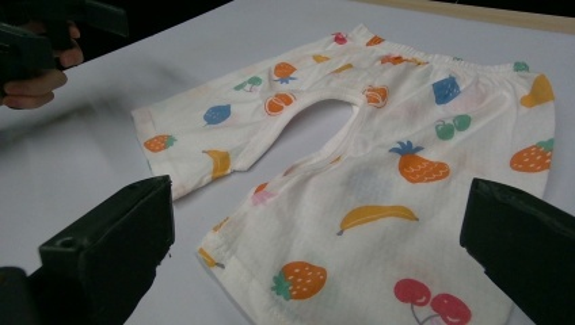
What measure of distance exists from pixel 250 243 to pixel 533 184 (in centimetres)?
17.3

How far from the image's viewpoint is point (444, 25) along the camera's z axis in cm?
34.9

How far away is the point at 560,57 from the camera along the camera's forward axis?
0.26 m

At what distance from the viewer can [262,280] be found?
163 mm

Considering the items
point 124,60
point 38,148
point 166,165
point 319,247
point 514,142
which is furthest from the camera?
point 124,60

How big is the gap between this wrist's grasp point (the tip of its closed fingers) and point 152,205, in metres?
0.06

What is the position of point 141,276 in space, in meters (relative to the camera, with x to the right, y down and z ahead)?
(-0.032, 0.025, 0.065)

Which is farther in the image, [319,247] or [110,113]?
[110,113]

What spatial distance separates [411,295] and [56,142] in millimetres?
359

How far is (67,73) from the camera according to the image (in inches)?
17.12

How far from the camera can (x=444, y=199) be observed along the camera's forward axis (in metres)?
0.18

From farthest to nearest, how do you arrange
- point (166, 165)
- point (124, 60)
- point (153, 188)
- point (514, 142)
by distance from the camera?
point (124, 60) > point (166, 165) > point (514, 142) > point (153, 188)

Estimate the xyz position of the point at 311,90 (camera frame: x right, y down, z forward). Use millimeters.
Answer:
(21, -64, 260)

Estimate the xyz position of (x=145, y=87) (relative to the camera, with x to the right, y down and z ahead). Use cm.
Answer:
(-17.6, -9.4, 36.5)

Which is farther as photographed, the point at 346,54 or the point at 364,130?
the point at 346,54

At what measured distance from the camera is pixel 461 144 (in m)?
0.21

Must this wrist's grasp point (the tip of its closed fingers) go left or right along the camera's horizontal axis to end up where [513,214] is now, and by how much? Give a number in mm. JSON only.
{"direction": "right", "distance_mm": 46}

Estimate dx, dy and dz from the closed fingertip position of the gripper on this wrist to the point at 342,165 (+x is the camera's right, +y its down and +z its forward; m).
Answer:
(0.029, -0.004, 0.092)

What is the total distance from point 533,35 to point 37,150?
0.53 m

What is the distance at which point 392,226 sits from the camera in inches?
6.78

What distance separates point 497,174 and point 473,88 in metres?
0.09

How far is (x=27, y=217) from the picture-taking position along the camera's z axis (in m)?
0.24

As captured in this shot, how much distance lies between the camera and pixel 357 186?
0.633 ft

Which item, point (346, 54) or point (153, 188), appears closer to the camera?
point (153, 188)

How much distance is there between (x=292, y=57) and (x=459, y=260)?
0.28m

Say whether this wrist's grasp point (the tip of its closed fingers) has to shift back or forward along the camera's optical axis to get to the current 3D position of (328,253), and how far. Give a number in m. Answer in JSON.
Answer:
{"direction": "forward", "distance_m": 0.056}

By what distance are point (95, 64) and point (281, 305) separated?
468 mm
